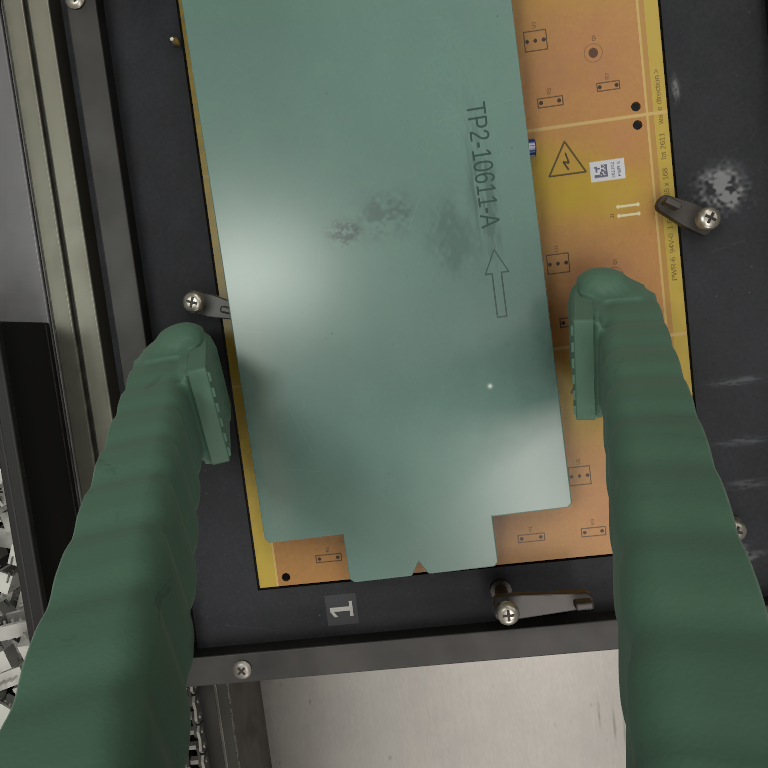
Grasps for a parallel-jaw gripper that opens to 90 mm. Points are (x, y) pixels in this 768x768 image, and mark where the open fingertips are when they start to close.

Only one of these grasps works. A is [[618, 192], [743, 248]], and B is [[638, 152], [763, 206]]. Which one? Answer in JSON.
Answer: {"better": "A", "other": "misses"}

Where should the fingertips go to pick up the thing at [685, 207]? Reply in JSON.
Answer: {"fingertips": [[663, 254], [705, 172]]}

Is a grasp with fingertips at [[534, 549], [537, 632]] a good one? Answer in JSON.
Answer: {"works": true}

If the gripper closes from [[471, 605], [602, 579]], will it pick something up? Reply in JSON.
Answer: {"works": true}

